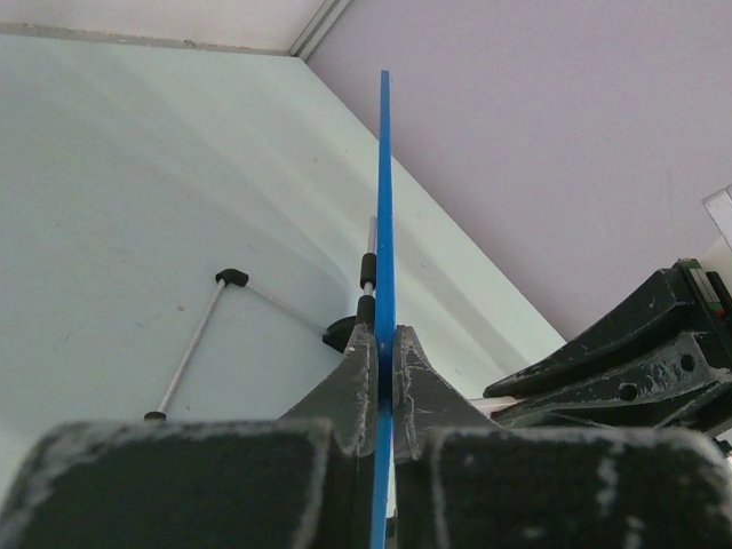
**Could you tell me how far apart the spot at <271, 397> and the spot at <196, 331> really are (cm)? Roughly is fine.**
7 cm.

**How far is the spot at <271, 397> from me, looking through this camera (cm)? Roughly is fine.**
34 cm.

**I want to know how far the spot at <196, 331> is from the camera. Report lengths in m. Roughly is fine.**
0.33 m.

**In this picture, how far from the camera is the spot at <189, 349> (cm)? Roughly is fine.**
32 cm.

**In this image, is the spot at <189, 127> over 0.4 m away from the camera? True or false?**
True.

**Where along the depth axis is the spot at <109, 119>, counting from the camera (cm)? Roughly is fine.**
41 cm.

